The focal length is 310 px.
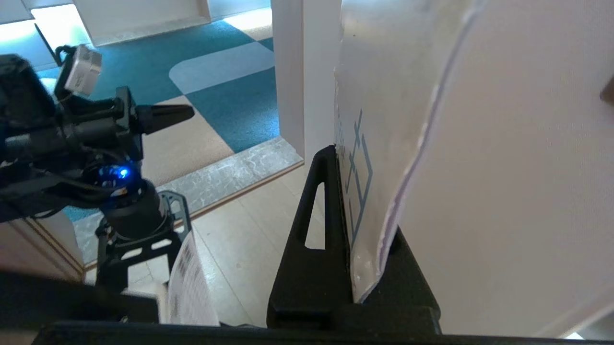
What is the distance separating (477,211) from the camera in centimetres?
41.9

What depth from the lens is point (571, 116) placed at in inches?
10.91

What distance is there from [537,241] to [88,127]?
53.7cm

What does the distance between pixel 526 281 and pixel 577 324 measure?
57 millimetres

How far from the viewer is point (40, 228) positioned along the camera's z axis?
0.917m

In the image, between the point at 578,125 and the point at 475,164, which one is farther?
the point at 475,164

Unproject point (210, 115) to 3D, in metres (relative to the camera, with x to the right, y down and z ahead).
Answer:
(-0.544, -0.327, 1.728)

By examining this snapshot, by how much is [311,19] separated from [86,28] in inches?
91.66

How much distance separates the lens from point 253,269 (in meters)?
1.068

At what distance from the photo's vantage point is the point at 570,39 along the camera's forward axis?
10.38 inches

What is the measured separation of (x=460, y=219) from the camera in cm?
45.5

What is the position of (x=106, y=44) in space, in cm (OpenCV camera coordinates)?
(-160.3, -102.8, 244.7)

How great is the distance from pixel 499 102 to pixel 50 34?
2908mm

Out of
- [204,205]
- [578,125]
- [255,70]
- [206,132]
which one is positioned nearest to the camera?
[578,125]

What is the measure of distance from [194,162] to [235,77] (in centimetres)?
82.9

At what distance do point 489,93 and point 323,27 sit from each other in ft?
1.819

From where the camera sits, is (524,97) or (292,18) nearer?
(524,97)

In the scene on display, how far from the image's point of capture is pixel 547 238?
328 mm

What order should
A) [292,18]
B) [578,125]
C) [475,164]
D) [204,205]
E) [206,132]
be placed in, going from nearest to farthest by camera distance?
[578,125] < [475,164] < [292,18] < [204,205] < [206,132]

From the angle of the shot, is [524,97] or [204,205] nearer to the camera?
[524,97]

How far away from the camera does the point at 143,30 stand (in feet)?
8.423

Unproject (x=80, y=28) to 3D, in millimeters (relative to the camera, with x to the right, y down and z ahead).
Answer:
(-1706, -1098, 2313)

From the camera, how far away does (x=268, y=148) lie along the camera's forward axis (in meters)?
1.495
